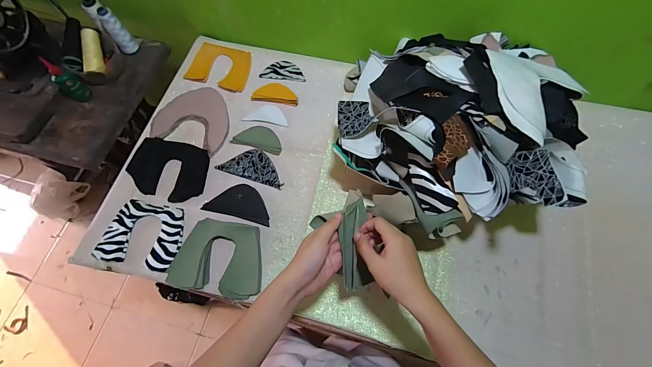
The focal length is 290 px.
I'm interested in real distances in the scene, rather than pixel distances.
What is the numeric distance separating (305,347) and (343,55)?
662 millimetres

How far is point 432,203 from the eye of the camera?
0.456 metres

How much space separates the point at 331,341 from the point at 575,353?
733 millimetres

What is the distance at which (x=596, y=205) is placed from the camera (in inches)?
22.49

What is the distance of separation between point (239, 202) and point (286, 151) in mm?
149

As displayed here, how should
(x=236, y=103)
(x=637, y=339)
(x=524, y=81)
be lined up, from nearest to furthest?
(x=524, y=81)
(x=637, y=339)
(x=236, y=103)

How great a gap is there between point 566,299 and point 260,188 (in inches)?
23.87

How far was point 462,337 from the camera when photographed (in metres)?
0.336

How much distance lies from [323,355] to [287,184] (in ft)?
1.086

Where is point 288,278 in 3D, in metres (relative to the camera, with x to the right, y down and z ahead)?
(-0.046, 0.117, 0.360)

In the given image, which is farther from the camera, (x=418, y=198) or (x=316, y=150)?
(x=316, y=150)

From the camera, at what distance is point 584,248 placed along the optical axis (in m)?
0.545

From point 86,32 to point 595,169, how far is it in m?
1.176

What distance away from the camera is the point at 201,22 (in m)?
0.759

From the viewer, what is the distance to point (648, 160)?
0.591 meters

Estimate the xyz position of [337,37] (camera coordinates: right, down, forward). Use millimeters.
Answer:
(26, -342, 681)

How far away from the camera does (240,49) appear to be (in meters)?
0.752

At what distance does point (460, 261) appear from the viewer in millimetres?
548

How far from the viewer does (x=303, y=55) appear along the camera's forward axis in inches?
29.61

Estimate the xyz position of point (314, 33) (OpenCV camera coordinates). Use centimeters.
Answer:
(-2.8, -35.5, 68.8)

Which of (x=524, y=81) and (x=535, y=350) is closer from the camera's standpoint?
(x=524, y=81)

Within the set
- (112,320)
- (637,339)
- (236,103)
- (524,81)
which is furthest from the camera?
(112,320)

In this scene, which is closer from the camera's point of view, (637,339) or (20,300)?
(637,339)
